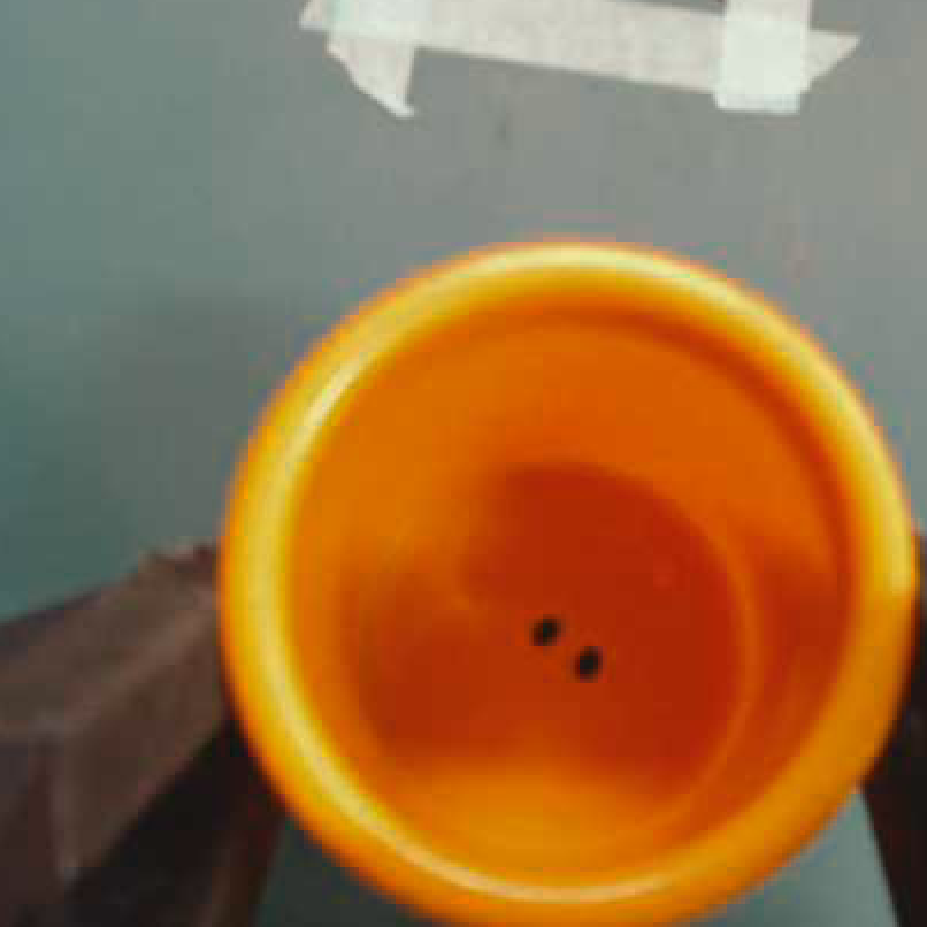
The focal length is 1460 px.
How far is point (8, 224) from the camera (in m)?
0.197
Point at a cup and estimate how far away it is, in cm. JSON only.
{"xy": [569, 594], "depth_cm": 16.2}
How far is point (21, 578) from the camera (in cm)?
18.5
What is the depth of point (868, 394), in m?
0.198
